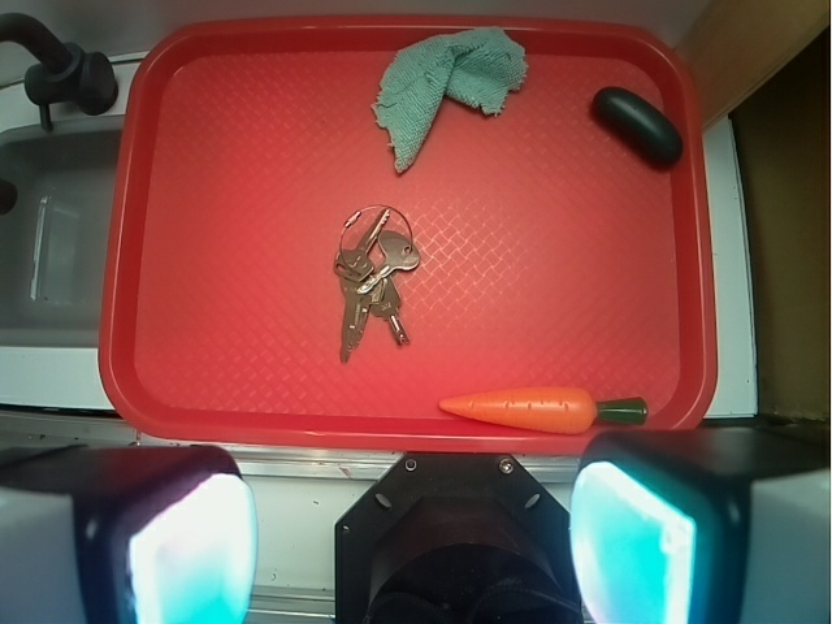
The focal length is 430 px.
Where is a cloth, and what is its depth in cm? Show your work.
Pixel: (450, 81)
Edges: (378, 125), (515, 42)
Size in pixels = sqrt((515 - 378)**2 + (125 - 42)**2) = 160 px
Physical size ~ 11.2 cm
Distance = focal length * physical size / size in pixels = 430 * 11.2 / 160 = 30.1 cm
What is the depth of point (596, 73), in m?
0.300
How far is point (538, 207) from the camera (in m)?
0.295
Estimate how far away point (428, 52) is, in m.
0.295
